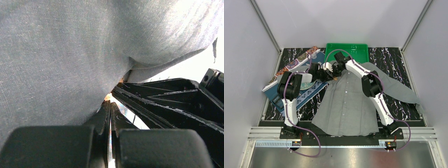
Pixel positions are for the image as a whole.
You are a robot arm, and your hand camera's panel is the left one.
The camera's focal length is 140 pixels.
[INFO] straight-line distance the surface at (69, 57) to the clothing at (70, 52) (mm): 3
[INFO] Euclidean the surface at (132, 10)–the surface at (36, 71) (mm): 64
[INFO] lens-to-clothing at (70, 52) distance (mm): 91
[INFO] Distance (the surface at (32, 15), the surface at (108, 22)) (mm): 49
[INFO] distance between the surface at (185, 82) and the surface at (103, 105) (mm): 92
